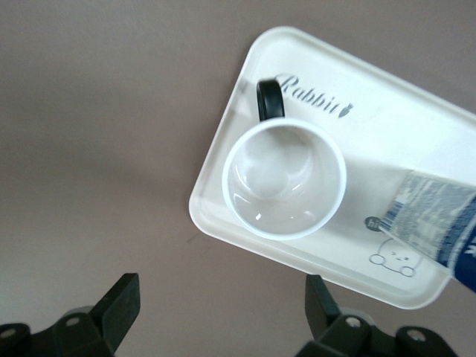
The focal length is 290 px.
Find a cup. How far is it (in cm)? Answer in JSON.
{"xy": [284, 179], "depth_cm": 30.6}
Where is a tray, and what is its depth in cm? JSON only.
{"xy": [387, 142], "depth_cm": 29.7}
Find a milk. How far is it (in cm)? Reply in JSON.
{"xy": [442, 224], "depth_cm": 22.7}
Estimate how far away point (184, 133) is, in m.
0.30
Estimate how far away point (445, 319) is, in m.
0.35
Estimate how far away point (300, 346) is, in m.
0.36
